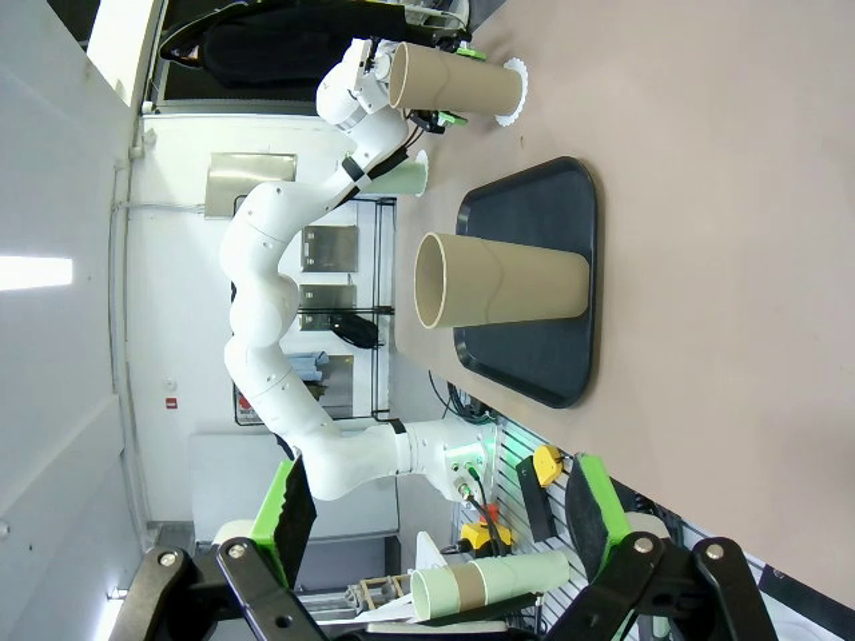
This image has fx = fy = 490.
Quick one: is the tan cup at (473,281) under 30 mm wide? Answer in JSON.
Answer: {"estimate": false}
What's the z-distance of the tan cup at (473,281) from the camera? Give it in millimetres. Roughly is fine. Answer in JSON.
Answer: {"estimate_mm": 398}
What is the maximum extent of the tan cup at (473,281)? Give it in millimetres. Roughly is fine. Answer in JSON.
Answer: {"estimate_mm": 167}
